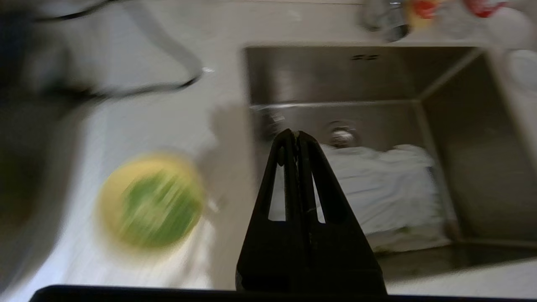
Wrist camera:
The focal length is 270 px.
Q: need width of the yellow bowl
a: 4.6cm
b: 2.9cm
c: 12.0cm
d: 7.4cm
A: c
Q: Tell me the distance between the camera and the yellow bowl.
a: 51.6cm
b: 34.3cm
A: b
